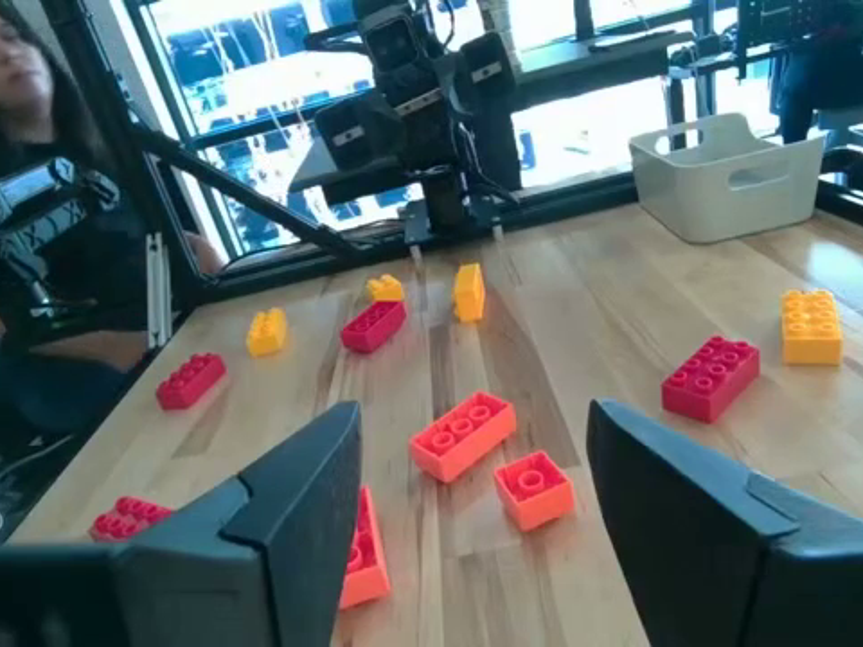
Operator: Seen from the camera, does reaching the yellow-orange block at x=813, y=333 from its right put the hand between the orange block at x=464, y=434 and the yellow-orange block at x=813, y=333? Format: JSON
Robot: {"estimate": "no"}
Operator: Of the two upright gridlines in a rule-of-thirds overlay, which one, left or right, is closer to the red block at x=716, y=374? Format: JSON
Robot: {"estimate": "right"}
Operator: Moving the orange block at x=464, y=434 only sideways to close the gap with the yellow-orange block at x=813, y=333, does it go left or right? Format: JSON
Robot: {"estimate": "right"}
